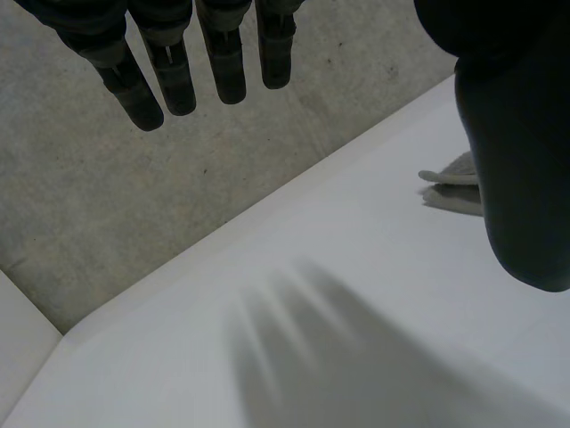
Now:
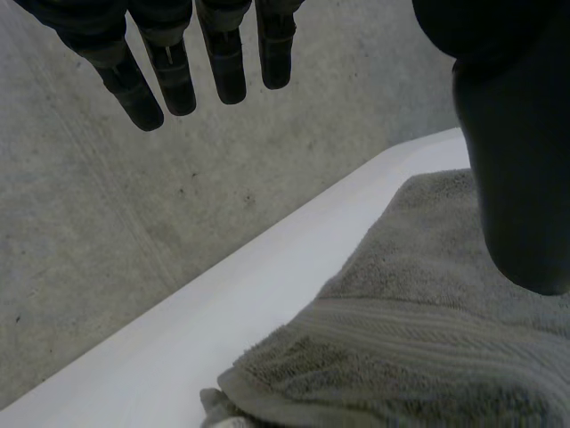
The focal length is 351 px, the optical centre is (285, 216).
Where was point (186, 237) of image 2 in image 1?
[333, 108]
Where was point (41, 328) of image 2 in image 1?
[221, 180]
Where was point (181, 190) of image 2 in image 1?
[329, 60]
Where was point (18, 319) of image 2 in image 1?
[205, 171]
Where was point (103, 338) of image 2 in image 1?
[267, 193]
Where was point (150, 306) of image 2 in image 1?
[303, 169]
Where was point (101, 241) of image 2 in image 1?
[263, 108]
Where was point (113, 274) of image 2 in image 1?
[273, 138]
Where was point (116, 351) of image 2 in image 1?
[285, 197]
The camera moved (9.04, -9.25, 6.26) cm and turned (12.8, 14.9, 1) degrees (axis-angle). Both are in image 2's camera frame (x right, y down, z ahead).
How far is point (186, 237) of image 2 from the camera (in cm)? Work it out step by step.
Same point in image 1: (333, 108)
Lens distortion: small
With the camera's turn undone = (333, 108) rotated by (-12.8, -14.9, -1) degrees = (240, 190)
Shift in x = 240 − 186 = 54 px
Pixels from centre = 240 − 285 = -45 px
Depth = (focal length × move right − pixels from centre × move ahead) / shift = (351 × 9.04 − (-45) × 6.26) / 54 = (3173.04 − (-281.7)) / 54 = 3454.74 / 54 = 64.0 cm
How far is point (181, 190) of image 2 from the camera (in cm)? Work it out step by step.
Same point in image 1: (329, 60)
Lens distortion: small
With the camera's turn undone = (329, 60) rotated by (-12.8, -14.9, -1) degrees = (235, 147)
Shift in x = 235 − 181 = 54 px
Pixels from centre = 235 − 285 = -50 px
Depth = (focal length × move right − pixels from centre × move ahead) / shift = (351 × 9.04 − (-50) × 6.26) / 54 = (3173.04 − (-313)) / 54 = 3486.04 / 54 = 64.6 cm
